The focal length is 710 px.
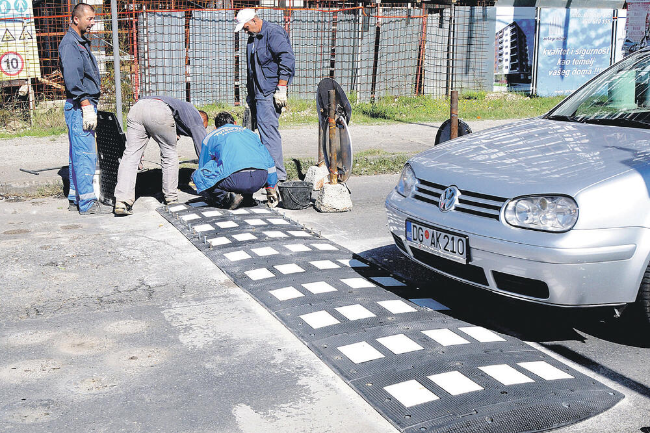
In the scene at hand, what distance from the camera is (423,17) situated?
1667 cm

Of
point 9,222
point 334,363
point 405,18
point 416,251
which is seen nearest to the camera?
point 334,363

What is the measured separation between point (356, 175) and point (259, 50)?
238cm

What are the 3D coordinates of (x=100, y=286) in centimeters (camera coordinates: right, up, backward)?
(-166, -52, -522)

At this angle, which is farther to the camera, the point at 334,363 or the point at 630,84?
the point at 630,84

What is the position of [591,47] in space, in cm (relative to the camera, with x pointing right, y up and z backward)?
(692, 438, -1833)

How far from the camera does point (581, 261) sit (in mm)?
3727

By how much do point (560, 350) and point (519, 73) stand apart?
48.2ft

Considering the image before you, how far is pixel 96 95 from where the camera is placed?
7.39m

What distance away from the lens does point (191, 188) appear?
863 cm

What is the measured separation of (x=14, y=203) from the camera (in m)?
8.03

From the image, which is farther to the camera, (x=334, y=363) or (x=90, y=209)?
(x=90, y=209)

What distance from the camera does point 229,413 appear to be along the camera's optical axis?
3.35 m

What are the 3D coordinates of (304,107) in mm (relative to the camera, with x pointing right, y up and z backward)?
(-435, 2314, -14992)

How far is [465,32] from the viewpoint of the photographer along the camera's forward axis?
17250 mm

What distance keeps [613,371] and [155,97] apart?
215 inches

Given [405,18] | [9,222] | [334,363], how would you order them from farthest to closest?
[405,18], [9,222], [334,363]

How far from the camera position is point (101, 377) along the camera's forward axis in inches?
147

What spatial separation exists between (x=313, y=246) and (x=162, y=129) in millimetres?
2360

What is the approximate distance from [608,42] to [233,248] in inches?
617

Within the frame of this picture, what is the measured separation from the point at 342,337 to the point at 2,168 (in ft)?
22.0

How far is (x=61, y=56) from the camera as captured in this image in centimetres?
709
